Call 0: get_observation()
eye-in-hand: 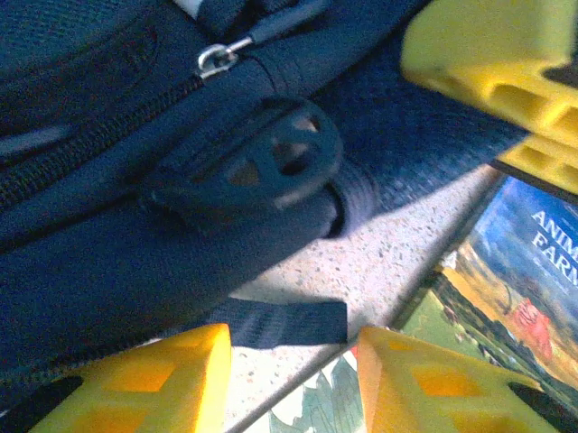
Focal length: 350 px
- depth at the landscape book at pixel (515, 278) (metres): 0.25
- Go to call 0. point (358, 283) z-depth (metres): 0.23
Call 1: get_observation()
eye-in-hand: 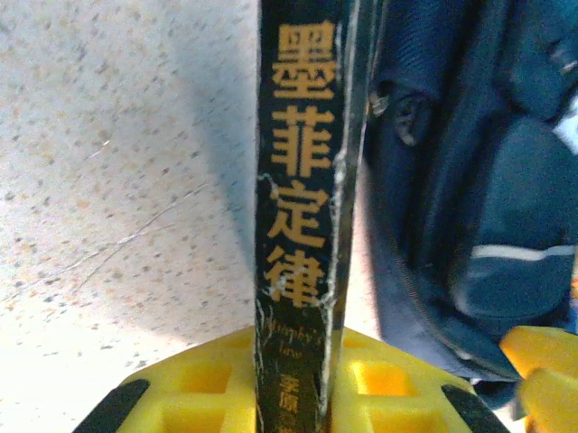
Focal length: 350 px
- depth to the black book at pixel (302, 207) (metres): 0.05
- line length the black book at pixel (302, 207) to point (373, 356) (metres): 0.04
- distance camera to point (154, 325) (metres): 0.19
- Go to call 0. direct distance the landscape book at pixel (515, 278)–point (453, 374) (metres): 0.22
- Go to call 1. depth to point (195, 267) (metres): 0.20
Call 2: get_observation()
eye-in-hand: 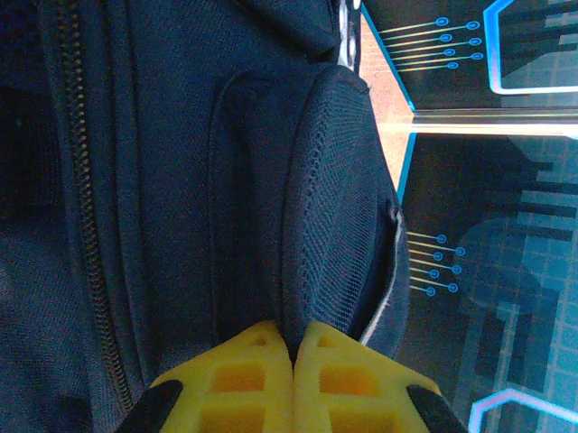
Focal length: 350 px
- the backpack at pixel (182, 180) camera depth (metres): 0.09
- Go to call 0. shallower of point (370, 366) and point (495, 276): point (370, 366)
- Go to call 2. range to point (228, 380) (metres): 0.07
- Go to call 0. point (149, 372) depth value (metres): 0.07
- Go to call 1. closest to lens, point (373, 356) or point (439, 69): point (373, 356)
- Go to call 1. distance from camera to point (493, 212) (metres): 0.25
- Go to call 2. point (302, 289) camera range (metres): 0.08
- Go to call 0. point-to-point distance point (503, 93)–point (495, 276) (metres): 0.21
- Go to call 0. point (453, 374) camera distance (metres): 0.07
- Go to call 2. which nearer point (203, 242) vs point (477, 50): point (203, 242)
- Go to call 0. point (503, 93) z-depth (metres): 0.07
